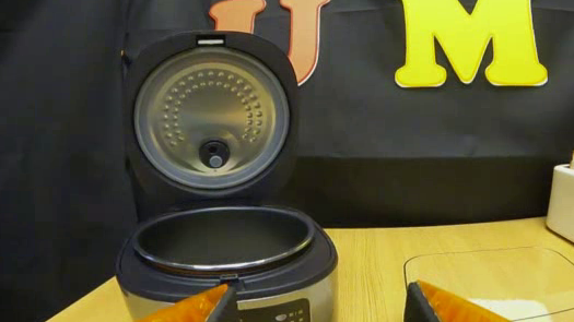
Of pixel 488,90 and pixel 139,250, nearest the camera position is pixel 139,250.
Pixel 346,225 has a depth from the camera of 77.6 cm.
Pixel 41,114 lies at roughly 71.5 cm from the camera.
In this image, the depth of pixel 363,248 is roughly 62.9 cm.
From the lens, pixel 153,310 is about 24.2 cm away.
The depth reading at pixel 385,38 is 67.5 cm.
